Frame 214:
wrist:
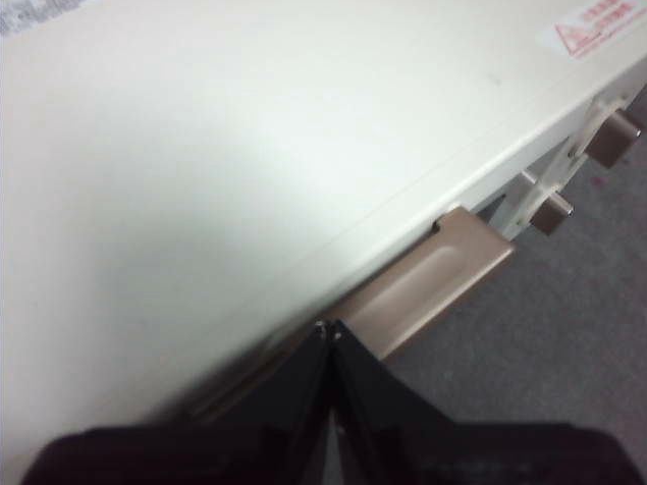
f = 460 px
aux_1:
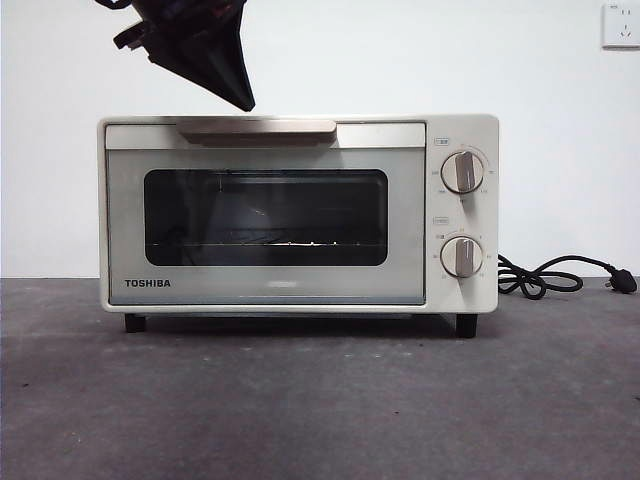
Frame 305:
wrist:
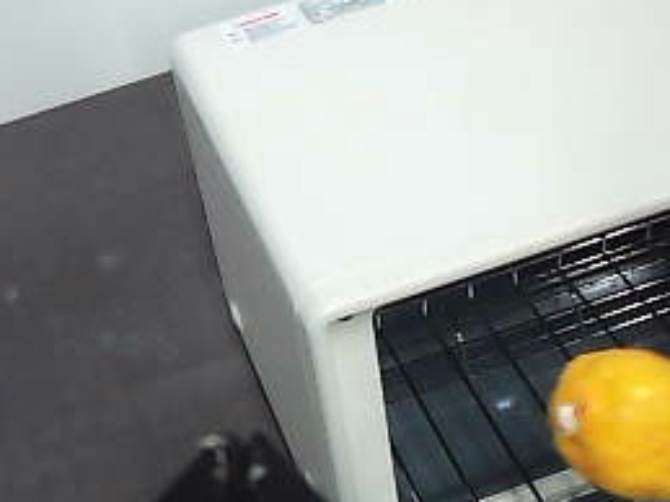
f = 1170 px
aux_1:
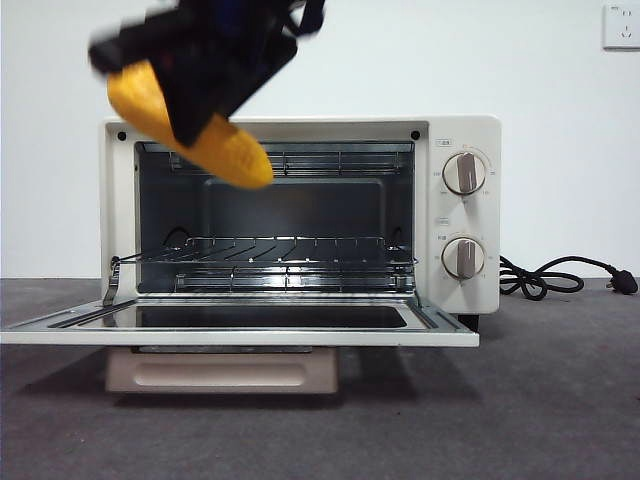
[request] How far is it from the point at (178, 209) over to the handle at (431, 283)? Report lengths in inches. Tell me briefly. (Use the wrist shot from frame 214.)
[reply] Somewhere around 3.6 inches.
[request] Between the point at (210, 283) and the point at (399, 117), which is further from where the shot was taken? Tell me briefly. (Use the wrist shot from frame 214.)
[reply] The point at (399, 117), it's more distant.
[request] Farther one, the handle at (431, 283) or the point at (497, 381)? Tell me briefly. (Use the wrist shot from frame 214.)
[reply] The more distant is the point at (497, 381).
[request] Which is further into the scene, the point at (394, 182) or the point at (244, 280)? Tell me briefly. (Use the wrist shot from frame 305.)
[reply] I think the point at (244, 280).
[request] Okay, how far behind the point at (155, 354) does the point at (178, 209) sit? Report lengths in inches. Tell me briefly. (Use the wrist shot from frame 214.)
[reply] by 0.9 inches
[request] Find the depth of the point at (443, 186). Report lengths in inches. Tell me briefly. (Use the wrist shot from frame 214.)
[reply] It's roughly 6.5 inches from the lens.
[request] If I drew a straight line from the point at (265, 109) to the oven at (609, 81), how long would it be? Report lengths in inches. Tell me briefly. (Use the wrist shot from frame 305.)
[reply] 5.3 inches
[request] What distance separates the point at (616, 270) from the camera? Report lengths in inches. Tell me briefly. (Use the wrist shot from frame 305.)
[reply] I'd say 25.2 inches.
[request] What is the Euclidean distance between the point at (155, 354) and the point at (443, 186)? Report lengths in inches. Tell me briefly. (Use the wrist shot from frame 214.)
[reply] About 4.3 inches.
